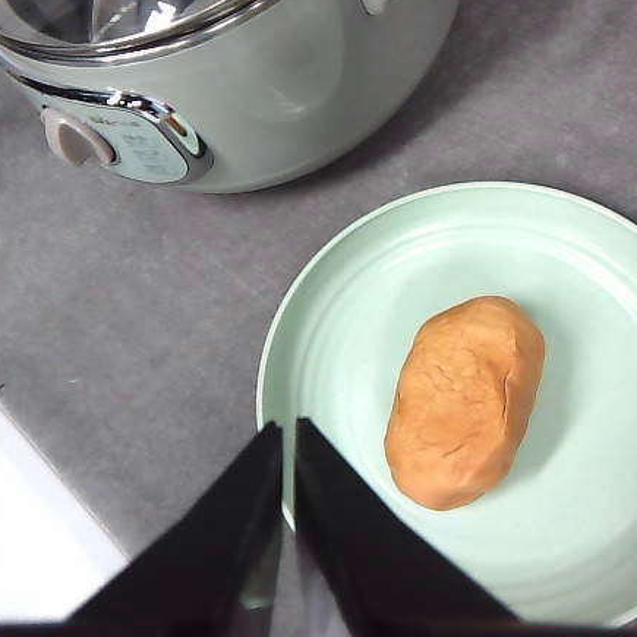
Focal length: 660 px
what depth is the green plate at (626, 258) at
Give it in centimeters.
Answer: about 29.5 centimeters
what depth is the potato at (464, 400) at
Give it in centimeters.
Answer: about 26.3 centimeters
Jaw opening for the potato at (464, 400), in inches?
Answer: about 2.2 inches
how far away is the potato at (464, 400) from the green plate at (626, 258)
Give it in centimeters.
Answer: about 10.3 centimeters
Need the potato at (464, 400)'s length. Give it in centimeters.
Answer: about 9.3 centimeters
